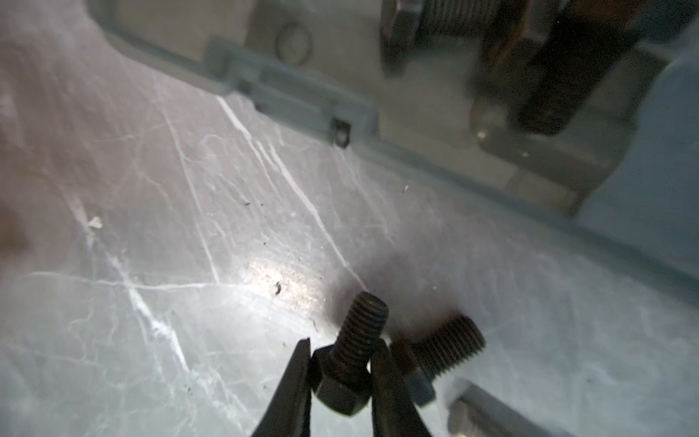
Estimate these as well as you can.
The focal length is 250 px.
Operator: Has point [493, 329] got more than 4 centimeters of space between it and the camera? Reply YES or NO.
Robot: YES.
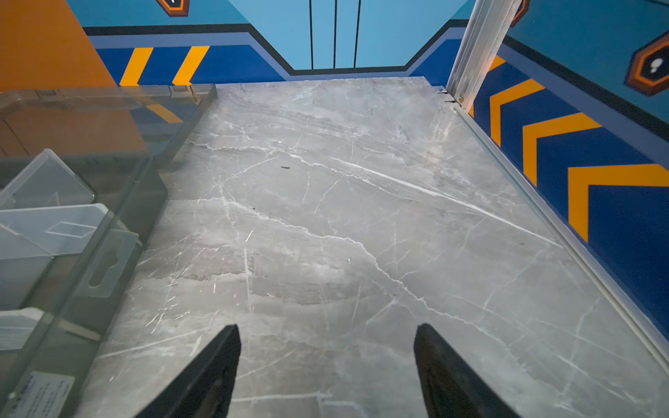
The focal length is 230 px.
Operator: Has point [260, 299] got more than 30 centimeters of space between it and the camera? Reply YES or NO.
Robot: NO.
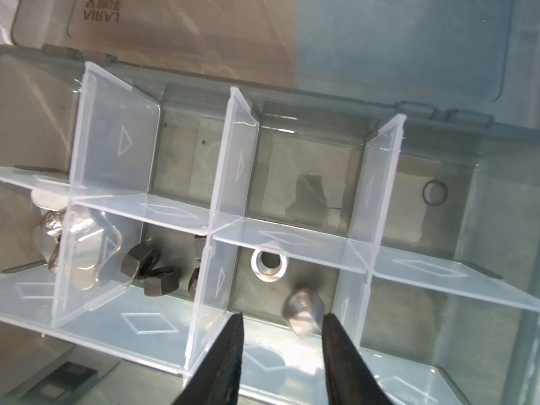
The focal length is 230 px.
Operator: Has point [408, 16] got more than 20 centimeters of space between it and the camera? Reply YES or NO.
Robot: NO.
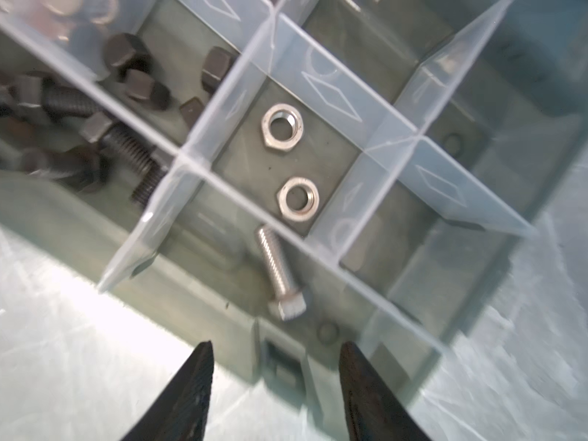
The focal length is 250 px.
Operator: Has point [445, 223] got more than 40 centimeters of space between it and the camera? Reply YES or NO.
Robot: NO.
